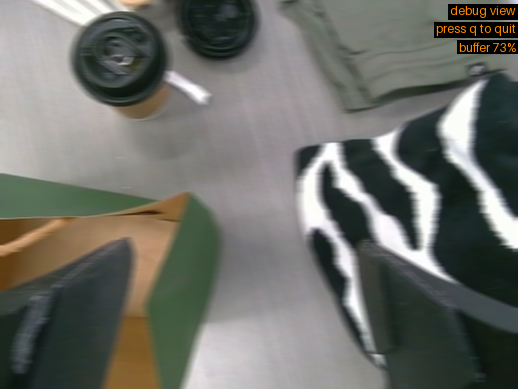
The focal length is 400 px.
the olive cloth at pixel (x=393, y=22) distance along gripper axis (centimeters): 37.9
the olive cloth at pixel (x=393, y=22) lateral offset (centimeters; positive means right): +16.6
